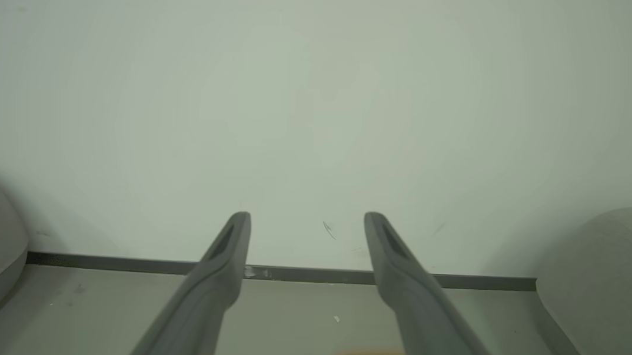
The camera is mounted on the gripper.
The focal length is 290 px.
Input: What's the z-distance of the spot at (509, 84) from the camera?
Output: Around 50.6 cm.
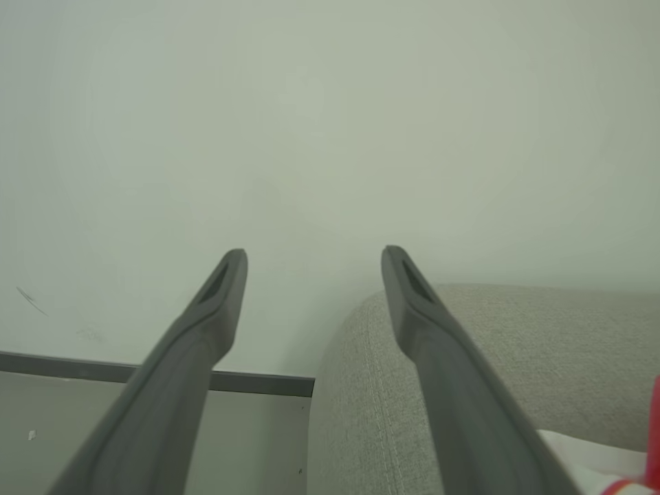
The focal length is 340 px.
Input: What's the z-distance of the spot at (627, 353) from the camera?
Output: Around 25.3 cm.
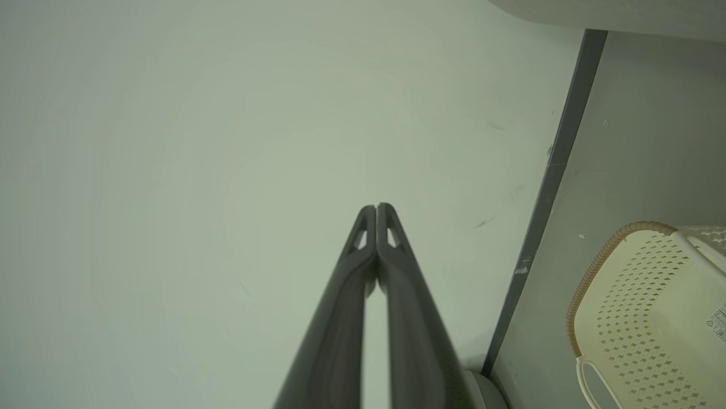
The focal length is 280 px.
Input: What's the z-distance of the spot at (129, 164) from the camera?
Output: Around 51.6 cm.
